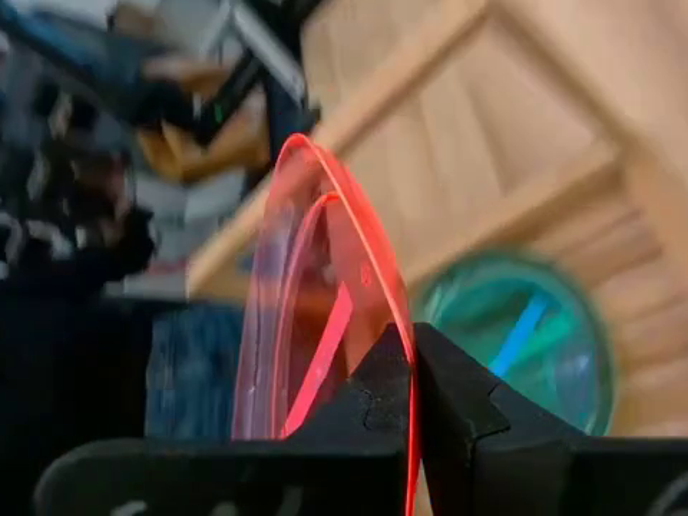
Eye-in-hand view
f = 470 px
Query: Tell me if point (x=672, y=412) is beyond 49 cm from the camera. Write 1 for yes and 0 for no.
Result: 0
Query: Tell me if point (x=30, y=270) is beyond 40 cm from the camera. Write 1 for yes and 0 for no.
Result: 1
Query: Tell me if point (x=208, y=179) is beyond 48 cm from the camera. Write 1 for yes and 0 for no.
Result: 1
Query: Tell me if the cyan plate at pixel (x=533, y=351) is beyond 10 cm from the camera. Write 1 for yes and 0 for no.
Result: 1
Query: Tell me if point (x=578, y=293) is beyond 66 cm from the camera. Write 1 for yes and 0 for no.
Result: 0
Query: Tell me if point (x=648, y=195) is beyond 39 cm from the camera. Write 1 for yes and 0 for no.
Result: 0
